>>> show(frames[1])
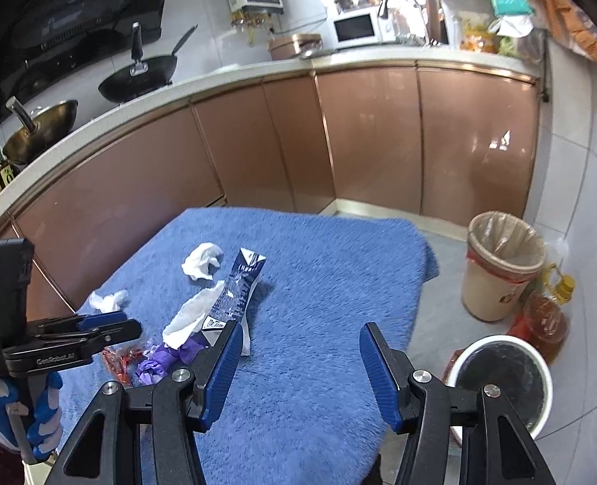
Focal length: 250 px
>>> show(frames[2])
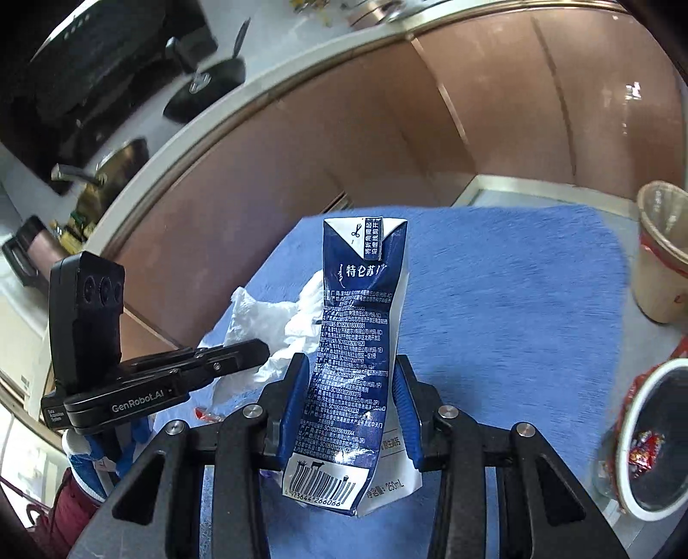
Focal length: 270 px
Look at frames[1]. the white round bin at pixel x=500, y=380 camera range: 0.37 m
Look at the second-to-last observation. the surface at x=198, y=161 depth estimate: 0.67 m
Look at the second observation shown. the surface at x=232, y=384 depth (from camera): 0.15 m
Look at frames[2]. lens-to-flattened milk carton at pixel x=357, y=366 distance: 0.09 m
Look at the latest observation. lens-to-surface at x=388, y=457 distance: 0.09 m
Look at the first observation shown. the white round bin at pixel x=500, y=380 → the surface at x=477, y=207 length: 0.69 m
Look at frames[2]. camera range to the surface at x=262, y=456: 0.06 m
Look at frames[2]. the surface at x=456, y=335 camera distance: 0.21 m
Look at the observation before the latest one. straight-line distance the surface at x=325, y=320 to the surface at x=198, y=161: 0.60 m
